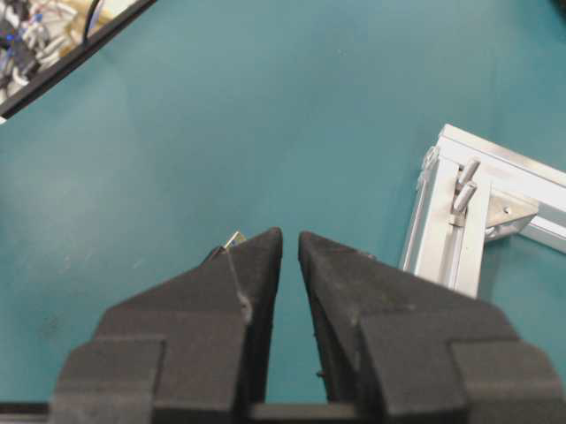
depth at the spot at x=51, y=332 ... 224 millimetres.
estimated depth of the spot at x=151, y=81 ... 327 millimetres.
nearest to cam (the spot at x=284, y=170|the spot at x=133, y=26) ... The spot at x=284, y=170.
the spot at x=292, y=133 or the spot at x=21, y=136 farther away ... The spot at x=292, y=133.
